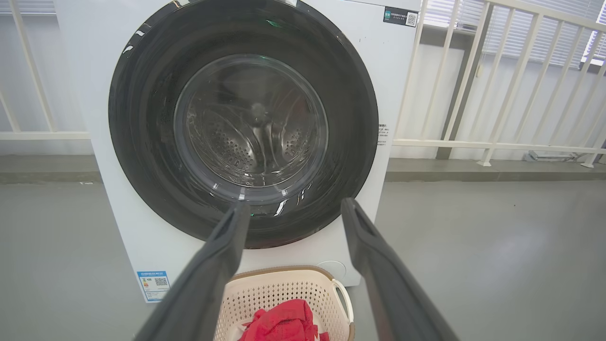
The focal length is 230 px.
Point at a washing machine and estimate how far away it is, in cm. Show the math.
Pixel: (240, 91)
Endpoints: (94, 151), (388, 151)
Apparent size = 388 − 94 = 294 px
Real size ≈ 60.1 cm
Depth = focal length × real size ÷ apparent size = 230 × 60.1 ÷ 294 = 47.0 cm
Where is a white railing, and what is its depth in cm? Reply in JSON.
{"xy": [407, 142], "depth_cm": 158.9}
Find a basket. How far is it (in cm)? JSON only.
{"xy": [262, 288], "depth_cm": 60.2}
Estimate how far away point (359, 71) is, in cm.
40.2
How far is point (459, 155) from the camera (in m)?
1.837
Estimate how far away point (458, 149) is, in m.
1.813
